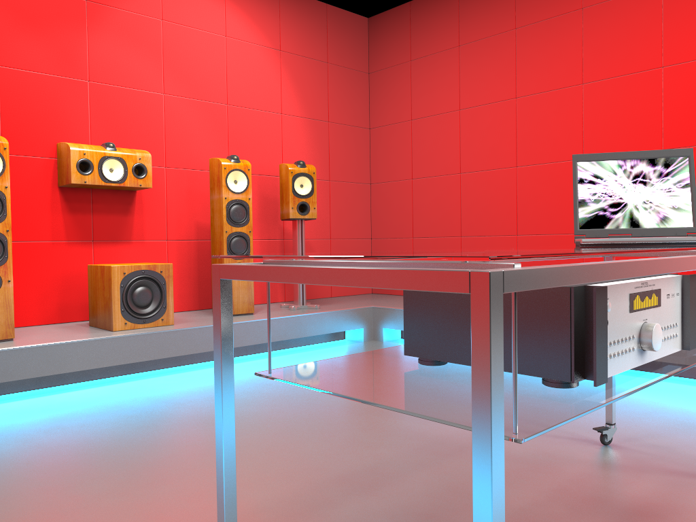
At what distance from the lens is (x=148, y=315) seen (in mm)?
3407

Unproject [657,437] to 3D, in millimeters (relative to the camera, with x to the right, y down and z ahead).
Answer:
(1104, 629, 2149)

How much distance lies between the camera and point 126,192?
394 cm

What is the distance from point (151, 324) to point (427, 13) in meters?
3.35

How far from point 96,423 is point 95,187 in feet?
5.98

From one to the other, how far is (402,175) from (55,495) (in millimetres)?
3977

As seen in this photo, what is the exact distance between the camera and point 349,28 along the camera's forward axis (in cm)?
529

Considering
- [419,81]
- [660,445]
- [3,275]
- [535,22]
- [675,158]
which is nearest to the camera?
[675,158]

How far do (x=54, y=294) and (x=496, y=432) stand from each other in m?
3.58

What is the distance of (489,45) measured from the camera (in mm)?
4537

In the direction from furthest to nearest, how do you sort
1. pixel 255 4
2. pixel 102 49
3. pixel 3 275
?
1. pixel 255 4
2. pixel 102 49
3. pixel 3 275

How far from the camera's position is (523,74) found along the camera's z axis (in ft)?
14.3

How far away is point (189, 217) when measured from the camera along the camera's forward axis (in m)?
4.26

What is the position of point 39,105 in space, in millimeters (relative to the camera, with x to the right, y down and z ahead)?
(-1832, -921, 3575)

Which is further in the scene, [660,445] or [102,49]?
[102,49]

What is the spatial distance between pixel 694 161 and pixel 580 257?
2190 millimetres

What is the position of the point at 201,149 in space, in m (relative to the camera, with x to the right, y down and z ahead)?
(-1.05, -0.79, 4.31)

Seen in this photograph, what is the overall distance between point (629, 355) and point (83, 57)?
3.76 metres

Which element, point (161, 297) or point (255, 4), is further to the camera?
point (255, 4)

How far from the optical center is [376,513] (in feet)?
5.17

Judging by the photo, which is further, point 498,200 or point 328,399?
point 498,200

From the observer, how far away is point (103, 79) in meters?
3.83

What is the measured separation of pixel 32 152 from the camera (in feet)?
11.7
